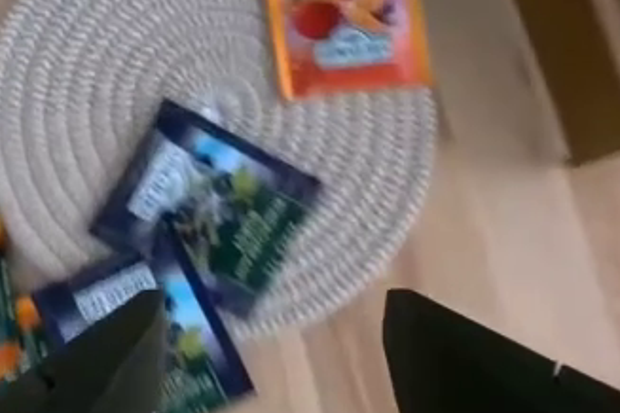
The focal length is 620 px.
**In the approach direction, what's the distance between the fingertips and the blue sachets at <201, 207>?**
14.0 centimetres.

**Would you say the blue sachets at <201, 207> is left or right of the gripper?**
Left.

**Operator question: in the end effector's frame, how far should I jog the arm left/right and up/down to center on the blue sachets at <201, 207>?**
Left 2.0 centimetres, down 3.3 centimetres.

